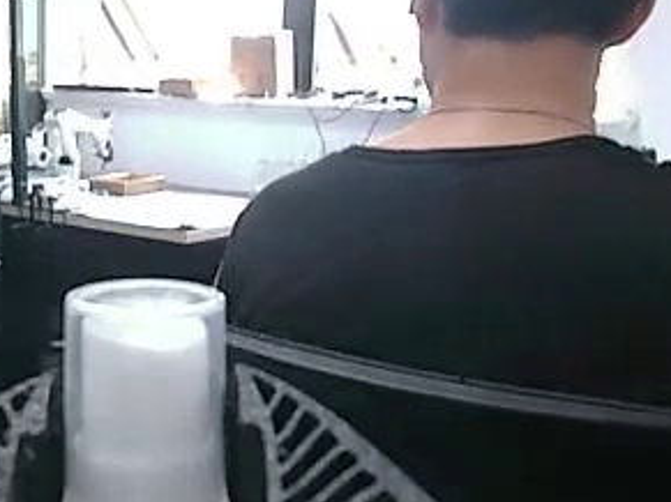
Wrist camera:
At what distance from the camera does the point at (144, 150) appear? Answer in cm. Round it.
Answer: ~304cm
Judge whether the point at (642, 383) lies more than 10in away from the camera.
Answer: yes
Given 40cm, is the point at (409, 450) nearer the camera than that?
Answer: no
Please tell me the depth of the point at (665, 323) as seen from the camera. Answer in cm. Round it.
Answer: ~66cm
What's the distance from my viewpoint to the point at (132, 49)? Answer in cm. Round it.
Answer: ~309cm
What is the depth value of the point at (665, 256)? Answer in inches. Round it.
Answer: ~26in
